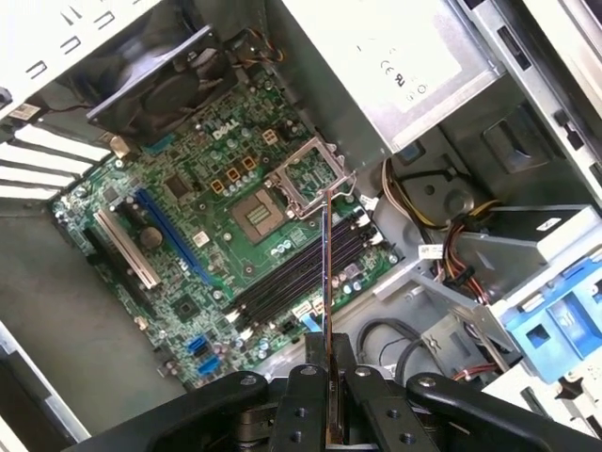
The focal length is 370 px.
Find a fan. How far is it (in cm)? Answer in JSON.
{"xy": [164, 68], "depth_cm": 21.6}
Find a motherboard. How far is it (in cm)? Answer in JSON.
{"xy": [198, 226], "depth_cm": 35.6}
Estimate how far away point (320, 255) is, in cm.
35.2
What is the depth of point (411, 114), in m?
0.21
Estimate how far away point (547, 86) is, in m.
0.20
